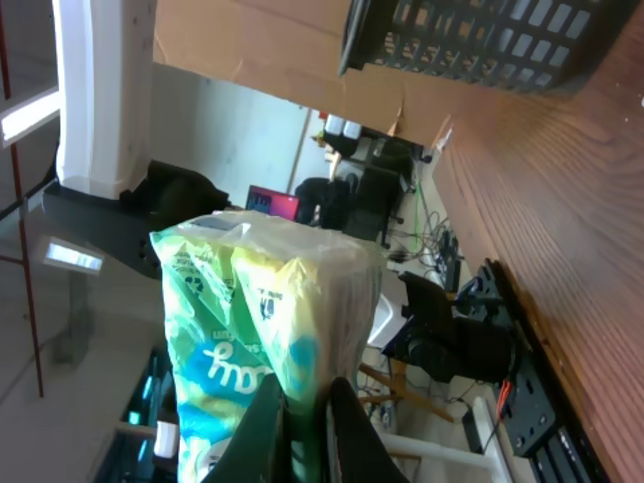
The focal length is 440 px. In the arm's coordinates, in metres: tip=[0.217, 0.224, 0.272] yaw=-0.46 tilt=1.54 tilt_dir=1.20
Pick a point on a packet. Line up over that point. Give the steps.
Packet: pixel (256, 315)
Spot straight below the gripper: (320, 399)
Offset right in the picture ≈ 0.017 m, ignoring height (the point only appears left of the landing spot because of the viewpoint)
Offset up in the picture ≈ 0.001 m
Picture right, in the arm's axes = (cos(yaw), sin(yaw)) = (cos(-0.46), sin(-0.46)) = (0.896, -0.444)
Picture up, in the arm's axes = (-sin(yaw), cos(yaw)) = (0.444, 0.896)
Move = offset right · picture right + offset up · picture up = 0.017 · (0.896, -0.444) + 0.001 · (0.444, 0.896) = (0.016, -0.007) m
New position = tip + move = (0.217, 0.224) + (0.016, -0.007) = (0.233, 0.217) m
Length of the move = √(0.016² + (-0.007)²) = 0.017 m
Already lined up (within 0.02 m)? 0.017 < 0.02, so yes
